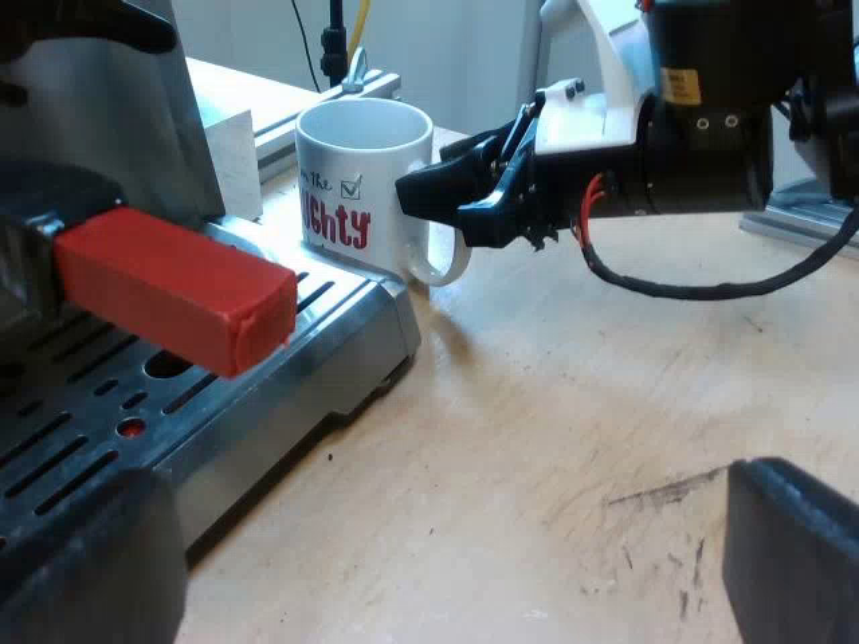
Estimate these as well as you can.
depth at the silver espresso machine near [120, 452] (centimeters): 30
